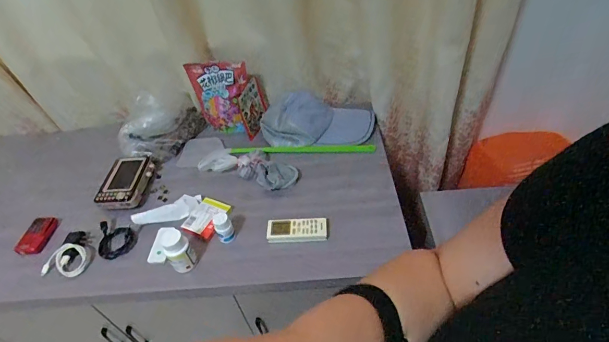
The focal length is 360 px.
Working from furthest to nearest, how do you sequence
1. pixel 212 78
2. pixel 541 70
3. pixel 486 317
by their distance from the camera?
pixel 541 70 > pixel 212 78 > pixel 486 317

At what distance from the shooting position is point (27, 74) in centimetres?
93.8

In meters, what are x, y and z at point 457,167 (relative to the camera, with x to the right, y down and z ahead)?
(0.461, -0.010, 1.094)

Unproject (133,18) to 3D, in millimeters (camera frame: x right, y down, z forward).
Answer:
(-376, -336, 797)

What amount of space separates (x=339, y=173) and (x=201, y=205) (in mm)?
322

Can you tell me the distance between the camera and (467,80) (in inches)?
33.23

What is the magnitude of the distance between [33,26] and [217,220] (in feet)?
2.141

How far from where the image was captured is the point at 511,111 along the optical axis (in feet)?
3.451

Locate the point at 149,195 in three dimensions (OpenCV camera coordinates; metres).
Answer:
(-0.361, 0.057, 0.844)

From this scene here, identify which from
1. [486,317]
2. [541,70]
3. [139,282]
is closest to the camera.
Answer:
[486,317]

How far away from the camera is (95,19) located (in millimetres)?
821

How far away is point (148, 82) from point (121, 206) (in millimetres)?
339

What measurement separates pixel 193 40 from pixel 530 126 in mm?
1010

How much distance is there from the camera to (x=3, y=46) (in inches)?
34.74

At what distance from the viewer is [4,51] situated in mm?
892

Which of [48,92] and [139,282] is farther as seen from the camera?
[48,92]

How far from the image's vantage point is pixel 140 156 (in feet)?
3.006

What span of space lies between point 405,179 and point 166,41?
2.374 ft

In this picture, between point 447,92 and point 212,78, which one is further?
point 212,78

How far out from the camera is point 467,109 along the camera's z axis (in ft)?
3.076

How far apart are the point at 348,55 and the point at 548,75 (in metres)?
0.581

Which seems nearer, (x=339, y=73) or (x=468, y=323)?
(x=468, y=323)

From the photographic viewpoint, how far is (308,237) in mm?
727
